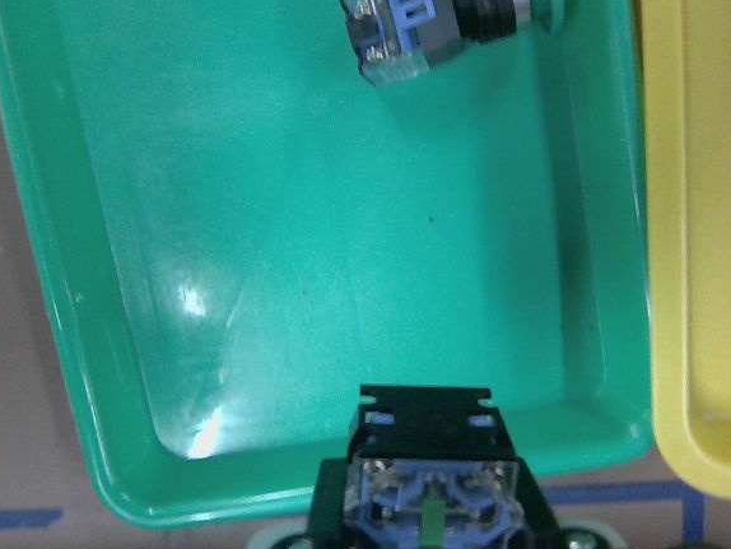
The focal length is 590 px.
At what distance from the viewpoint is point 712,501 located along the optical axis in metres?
0.27

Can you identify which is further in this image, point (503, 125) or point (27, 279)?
point (27, 279)

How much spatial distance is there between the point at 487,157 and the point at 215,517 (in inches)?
7.64

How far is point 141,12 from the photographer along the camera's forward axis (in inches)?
9.91

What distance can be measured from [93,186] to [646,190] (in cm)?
22.9

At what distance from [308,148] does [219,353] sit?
3.96 inches

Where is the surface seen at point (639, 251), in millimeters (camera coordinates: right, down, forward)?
(108, -9, 232)

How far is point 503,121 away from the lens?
25.0 centimetres

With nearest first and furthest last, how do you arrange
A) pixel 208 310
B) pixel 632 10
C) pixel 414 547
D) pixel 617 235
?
pixel 414 547
pixel 632 10
pixel 617 235
pixel 208 310

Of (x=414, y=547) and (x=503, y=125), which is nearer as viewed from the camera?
(x=414, y=547)

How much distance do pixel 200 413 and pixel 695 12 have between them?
274mm

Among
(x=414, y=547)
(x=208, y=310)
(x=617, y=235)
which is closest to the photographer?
(x=414, y=547)

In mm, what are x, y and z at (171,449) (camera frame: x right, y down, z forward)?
(-91, 81, 278)

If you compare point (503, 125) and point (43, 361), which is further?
point (43, 361)

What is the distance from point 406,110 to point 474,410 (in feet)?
0.50

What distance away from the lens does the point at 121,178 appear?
0.26 meters

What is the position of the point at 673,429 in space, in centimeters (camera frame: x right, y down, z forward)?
(12.4, 6.3, 23.5)

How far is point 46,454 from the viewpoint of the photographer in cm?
28.6

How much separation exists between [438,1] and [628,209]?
10.8 cm

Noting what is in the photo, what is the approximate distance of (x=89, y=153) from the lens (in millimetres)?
260

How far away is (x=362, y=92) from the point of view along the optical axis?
0.826ft

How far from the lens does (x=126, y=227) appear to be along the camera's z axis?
10.41 inches

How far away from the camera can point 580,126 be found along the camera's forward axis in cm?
24.6
